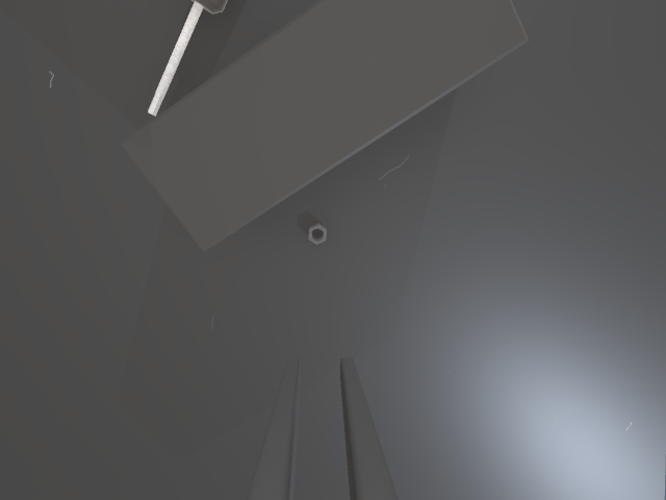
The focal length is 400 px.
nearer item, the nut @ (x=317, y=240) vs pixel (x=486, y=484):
nut @ (x=317, y=240)
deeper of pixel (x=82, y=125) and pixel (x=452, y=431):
pixel (x=452, y=431)
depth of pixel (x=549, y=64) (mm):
203
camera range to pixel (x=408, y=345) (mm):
246
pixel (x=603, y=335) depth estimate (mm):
249
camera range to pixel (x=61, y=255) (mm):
222
